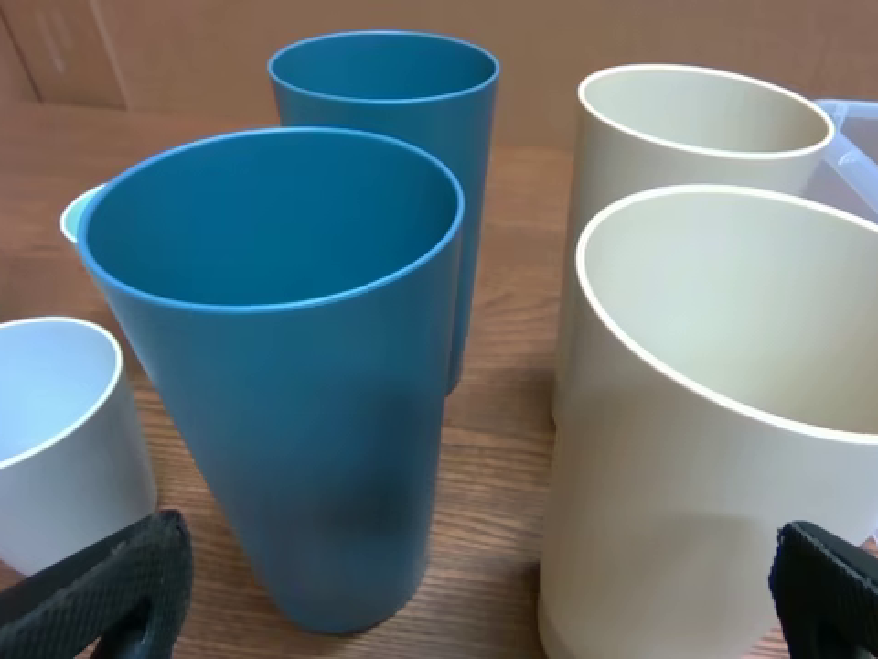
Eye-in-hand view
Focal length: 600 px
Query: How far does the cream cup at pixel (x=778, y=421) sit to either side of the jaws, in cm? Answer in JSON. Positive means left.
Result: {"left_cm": -5}
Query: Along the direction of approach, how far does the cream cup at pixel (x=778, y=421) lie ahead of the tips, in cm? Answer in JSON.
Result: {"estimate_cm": 1}
